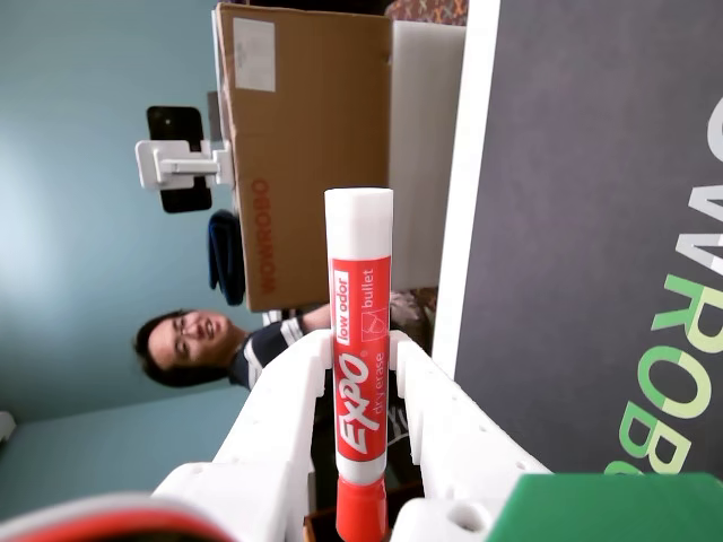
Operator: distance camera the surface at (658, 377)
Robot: It's 16.0 centimetres away.
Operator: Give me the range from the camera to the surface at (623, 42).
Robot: I'd say 15.5 centimetres.
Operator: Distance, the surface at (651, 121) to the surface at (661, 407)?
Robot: Roughly 16.4 centimetres.
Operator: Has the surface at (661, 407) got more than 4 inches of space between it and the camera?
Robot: yes
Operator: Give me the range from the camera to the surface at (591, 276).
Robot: Looks like 18.9 centimetres.
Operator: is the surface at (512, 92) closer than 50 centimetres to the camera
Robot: yes
